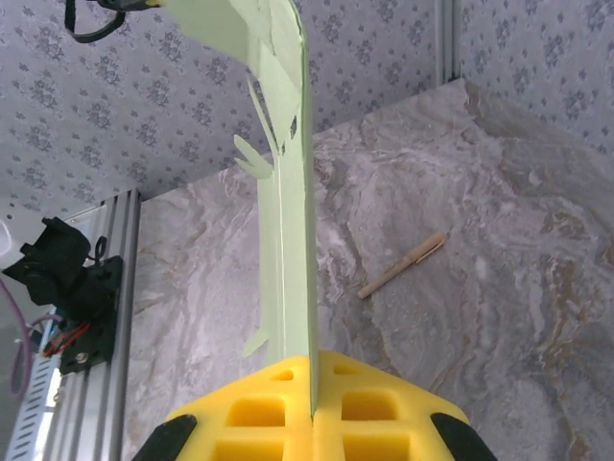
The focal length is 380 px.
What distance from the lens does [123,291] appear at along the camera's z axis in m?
0.571

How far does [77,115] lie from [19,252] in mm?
346

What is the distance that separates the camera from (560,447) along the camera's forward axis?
306mm

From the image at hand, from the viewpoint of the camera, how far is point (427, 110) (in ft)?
2.362

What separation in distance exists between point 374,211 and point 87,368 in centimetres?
44.7

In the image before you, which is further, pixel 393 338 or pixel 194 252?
pixel 194 252

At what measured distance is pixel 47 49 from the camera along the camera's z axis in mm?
600

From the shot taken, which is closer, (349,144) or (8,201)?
(8,201)

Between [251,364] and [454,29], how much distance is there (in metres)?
0.745

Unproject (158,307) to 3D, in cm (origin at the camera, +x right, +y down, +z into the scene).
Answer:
(-21.3, 11.0, 53.2)

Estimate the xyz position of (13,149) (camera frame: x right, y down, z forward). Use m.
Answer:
(-0.537, -0.149, 0.676)

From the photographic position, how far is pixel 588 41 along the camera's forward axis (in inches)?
19.97

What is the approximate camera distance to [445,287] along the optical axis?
438mm

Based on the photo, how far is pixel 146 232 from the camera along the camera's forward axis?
0.670m

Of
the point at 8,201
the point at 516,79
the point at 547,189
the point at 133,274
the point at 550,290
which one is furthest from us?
the point at 516,79

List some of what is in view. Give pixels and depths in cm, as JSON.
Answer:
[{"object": "thin tan stick", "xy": [403, 264], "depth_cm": 47.1}]

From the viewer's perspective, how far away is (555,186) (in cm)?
50.5

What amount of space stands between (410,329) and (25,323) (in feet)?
1.888
